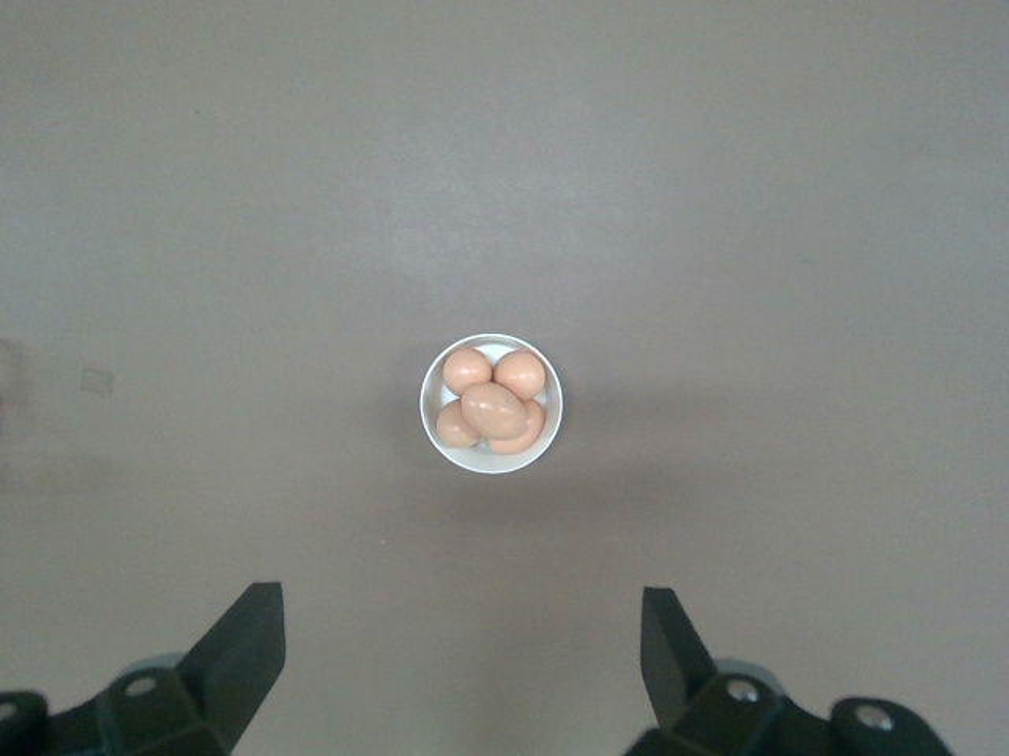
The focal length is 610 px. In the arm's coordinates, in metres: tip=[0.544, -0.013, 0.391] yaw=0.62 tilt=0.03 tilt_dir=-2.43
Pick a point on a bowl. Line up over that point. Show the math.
Bowl: pixel (429, 402)
Spot straight below the gripper: (501, 406)
Gap right in the picture ~ -0.063 m
Gap up in the picture ~ -0.002 m
Picture right, in the arm's axes = (cos(yaw), sin(yaw)) = (cos(0.62), sin(0.62)) = (0.814, 0.581)
Picture up, in the arm's axes = (-sin(yaw), cos(yaw)) = (-0.581, 0.814)
Move = gap right * picture right + gap up * picture up = -0.063 * (0.814, 0.581) + (-0.002) * (-0.581, 0.814) = (-0.050, -0.038) m
Goal = tip + move = (0.544, -0.013) + (-0.050, -0.038) = (0.494, -0.051) m
Length of the move = sqrt((-0.050)**2 + (-0.038)**2) = 0.063 m
Lined up already (within 0.02 m)? 0.063 >= 0.02, so no
